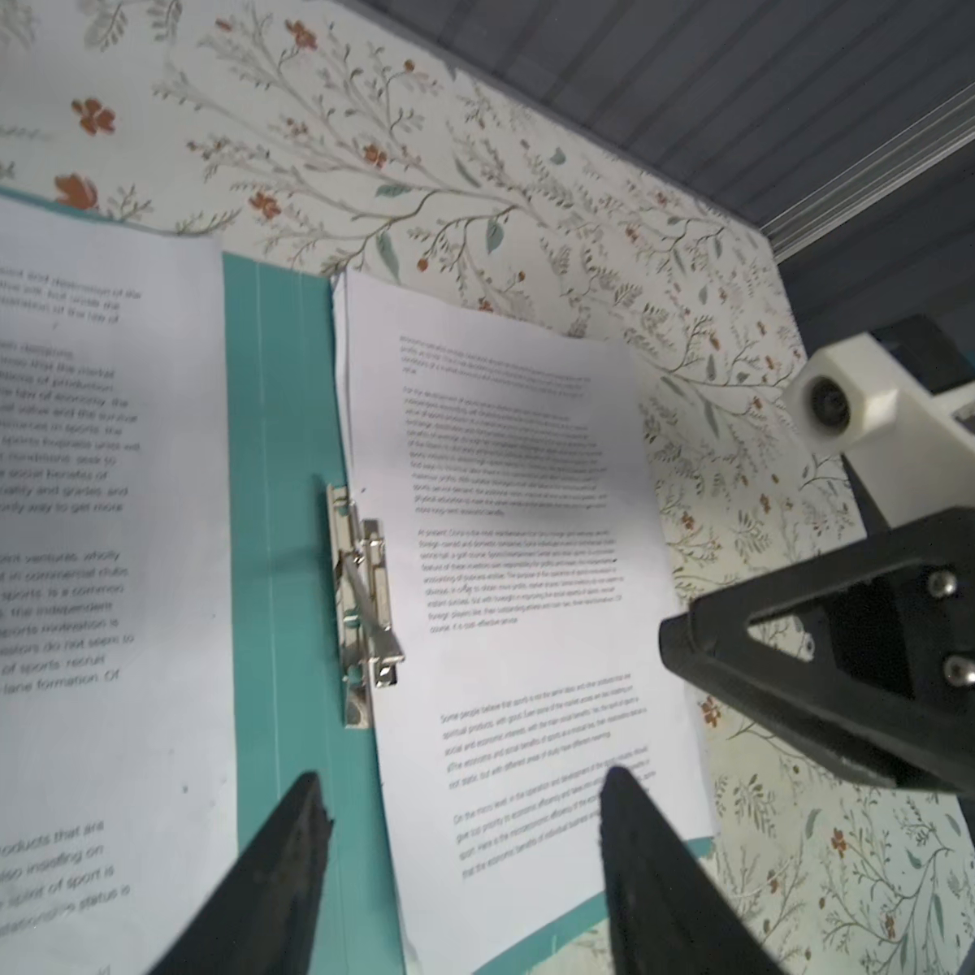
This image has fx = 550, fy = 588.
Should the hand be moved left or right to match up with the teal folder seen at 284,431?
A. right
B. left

B

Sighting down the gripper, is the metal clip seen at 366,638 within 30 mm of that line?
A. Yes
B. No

B

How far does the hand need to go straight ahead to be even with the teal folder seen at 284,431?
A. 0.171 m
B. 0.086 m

A

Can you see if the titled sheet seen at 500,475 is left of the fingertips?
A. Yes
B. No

B

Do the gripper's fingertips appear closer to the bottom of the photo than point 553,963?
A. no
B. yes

A

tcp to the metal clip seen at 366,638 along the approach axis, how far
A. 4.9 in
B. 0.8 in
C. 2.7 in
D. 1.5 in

A

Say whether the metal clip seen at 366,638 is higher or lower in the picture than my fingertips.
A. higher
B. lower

A

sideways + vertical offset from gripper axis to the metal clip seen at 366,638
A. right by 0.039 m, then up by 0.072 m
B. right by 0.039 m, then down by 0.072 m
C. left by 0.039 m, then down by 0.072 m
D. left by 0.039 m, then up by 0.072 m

C

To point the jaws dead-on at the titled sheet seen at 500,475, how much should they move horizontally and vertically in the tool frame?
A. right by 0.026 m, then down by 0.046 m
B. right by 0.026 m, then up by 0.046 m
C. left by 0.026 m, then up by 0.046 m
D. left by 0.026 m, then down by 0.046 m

A

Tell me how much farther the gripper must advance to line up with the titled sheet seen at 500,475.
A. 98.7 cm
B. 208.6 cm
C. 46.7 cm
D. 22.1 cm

D

